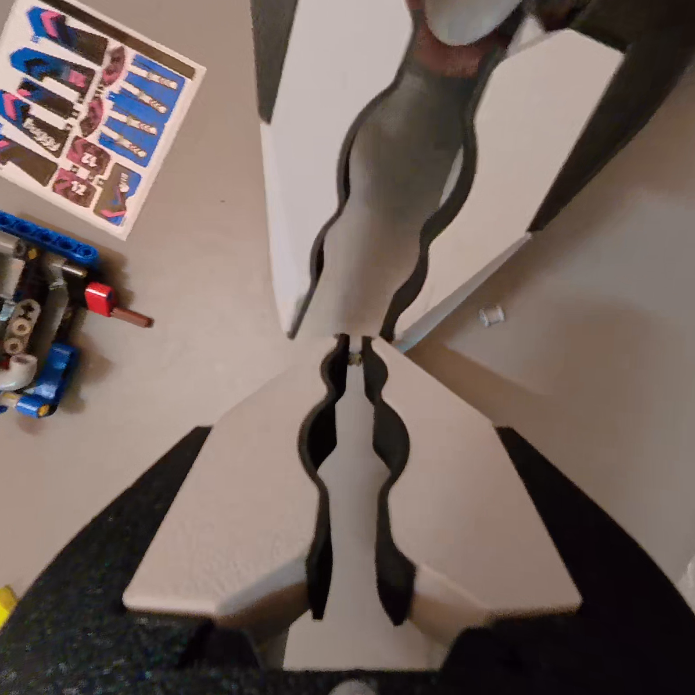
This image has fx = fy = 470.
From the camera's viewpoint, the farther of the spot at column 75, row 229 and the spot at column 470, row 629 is the spot at column 75, row 229.
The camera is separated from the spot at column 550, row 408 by 19.2 cm.
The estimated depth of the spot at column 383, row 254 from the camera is 20.0 cm.
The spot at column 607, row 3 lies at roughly 10.2 cm from the camera.
